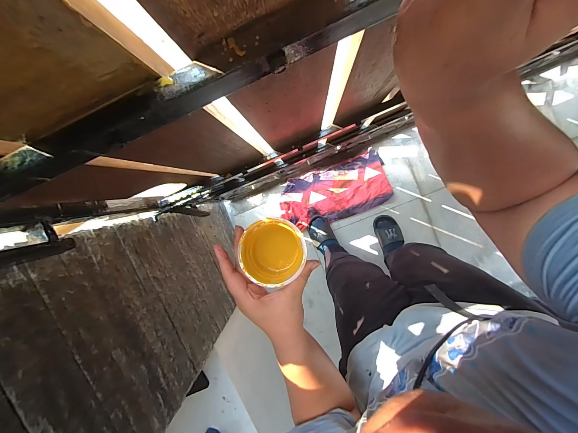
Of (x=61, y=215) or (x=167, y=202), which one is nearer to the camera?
(x=61, y=215)

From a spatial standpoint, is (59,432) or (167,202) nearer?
(59,432)

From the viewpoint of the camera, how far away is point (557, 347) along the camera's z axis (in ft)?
0.63

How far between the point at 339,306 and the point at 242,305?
0.45 metres

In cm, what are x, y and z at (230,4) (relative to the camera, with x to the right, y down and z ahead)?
(-3.9, -14.0, 16.8)

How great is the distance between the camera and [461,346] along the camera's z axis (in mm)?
296

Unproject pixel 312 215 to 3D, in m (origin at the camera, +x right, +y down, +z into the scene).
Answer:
(0.125, -0.002, 1.327)

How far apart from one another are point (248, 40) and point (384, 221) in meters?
1.20

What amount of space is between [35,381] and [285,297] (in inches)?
15.29

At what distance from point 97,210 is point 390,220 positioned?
46.31 inches

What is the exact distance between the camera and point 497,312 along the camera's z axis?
475mm

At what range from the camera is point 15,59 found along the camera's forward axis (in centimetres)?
14.5

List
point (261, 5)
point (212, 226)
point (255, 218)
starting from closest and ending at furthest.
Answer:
point (261, 5), point (212, 226), point (255, 218)

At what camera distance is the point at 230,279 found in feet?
1.06

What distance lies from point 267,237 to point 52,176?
24.2 cm

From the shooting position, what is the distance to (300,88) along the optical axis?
348 mm

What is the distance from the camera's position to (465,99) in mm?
150

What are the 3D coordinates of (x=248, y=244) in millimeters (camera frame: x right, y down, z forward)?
(-56, 39, 352)

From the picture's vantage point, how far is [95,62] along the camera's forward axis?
0.17m

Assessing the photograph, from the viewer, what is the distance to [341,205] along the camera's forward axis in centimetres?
132.2

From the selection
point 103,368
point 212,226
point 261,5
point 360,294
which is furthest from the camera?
point 212,226

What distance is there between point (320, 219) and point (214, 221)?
51.5 cm

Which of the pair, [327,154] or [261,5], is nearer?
[261,5]
